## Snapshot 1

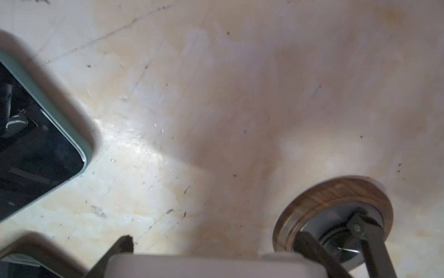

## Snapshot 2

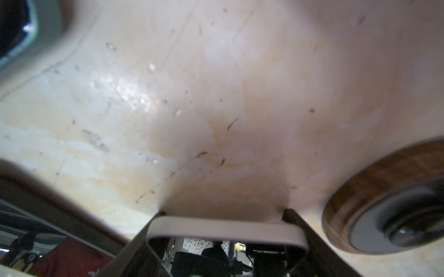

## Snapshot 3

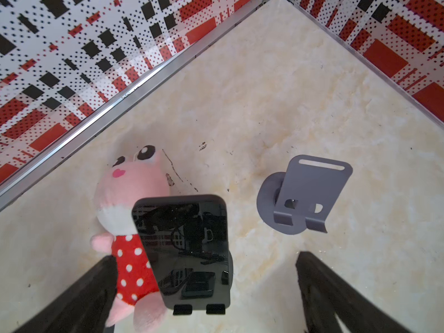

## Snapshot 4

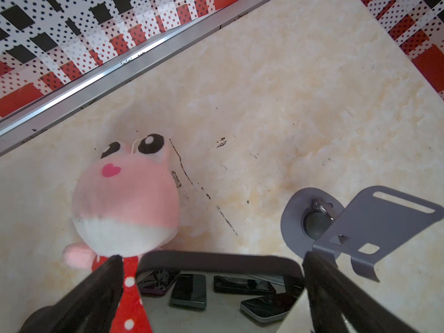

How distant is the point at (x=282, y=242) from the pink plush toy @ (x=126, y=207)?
0.18m
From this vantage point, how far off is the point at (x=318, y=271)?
0.08m
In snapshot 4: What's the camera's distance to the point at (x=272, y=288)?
0.08m
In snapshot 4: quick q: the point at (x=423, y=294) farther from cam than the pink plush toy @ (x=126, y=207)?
yes
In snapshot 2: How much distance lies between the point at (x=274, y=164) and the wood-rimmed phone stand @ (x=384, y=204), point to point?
0.06m
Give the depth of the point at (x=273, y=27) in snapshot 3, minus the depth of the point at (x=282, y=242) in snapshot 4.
0.12m
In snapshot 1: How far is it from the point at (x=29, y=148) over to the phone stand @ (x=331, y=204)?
0.19m
